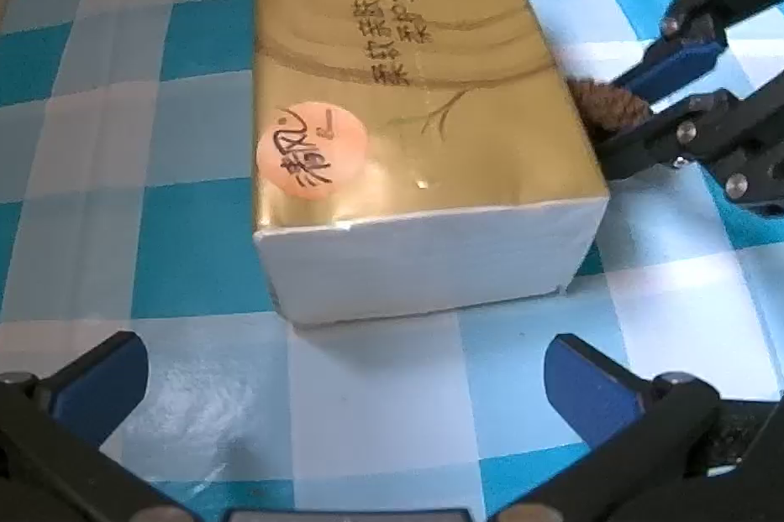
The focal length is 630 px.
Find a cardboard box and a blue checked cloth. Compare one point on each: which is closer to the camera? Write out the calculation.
Cardboard box: at (425, 159), depth ≈ 16.2 cm
Blue checked cloth: at (93, 200), depth ≈ 23.6 cm
Comparison: 16.2 < 23.6
Answer: cardboard box
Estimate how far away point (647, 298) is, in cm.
19.8
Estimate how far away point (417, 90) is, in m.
0.175
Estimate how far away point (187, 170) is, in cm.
24.1
